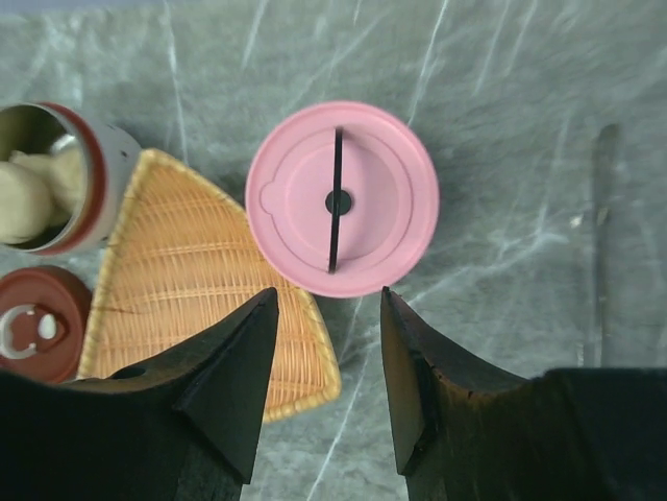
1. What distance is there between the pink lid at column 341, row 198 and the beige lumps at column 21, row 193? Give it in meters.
about 0.228 meters
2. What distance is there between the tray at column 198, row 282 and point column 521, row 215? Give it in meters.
about 0.268 meters
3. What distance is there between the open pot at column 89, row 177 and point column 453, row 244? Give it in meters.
about 0.273 meters
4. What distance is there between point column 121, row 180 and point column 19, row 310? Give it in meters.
about 0.171 meters
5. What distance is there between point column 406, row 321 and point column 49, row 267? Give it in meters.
about 0.399 meters
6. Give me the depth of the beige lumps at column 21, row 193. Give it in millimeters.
about 285 millimeters
